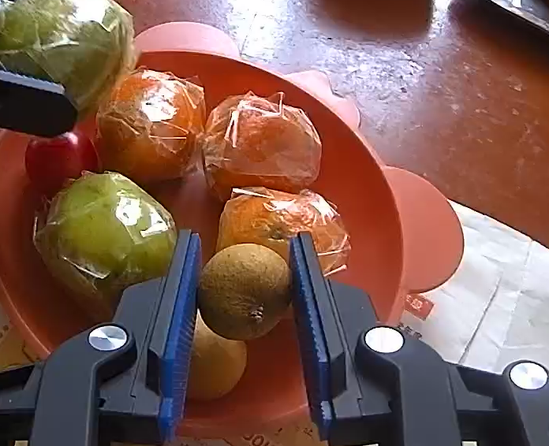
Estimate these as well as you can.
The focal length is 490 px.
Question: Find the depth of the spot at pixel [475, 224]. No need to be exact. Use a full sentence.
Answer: From the viewpoint of this photo, the spot at pixel [475, 224] is 189 mm away.

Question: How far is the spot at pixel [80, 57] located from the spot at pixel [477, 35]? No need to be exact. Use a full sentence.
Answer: Taking depth into account, the spot at pixel [80, 57] and the spot at pixel [477, 35] are 243 mm apart.

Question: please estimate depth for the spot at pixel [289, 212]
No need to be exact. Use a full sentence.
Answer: Looking through the camera, the spot at pixel [289, 212] is about 141 mm away.

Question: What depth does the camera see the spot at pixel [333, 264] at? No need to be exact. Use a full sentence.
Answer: From the viewpoint of this photo, the spot at pixel [333, 264] is 139 mm away.

